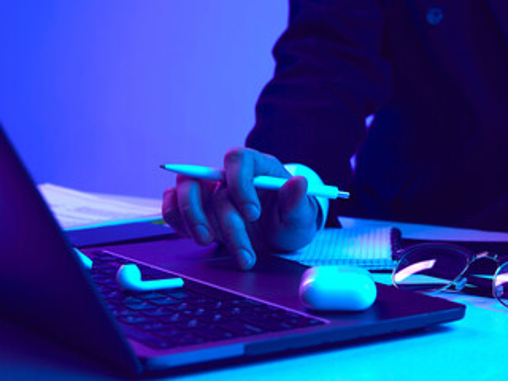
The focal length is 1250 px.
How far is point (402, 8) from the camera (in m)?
1.351
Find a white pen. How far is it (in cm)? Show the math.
Location: (257, 180)
Edges: (159, 165), (348, 196)
Span in pixels = sqrt((348 - 159)^2 + (196 - 165)^2) = 192 px
Physical span ≈ 14.1 cm
Depth = focal length * physical span / span in pixels = 1250 * 14.1 / 192 = 91.8 cm
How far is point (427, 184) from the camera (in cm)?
136.6
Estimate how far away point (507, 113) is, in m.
1.312
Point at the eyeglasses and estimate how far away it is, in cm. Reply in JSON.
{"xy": [504, 284], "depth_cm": 85.5}
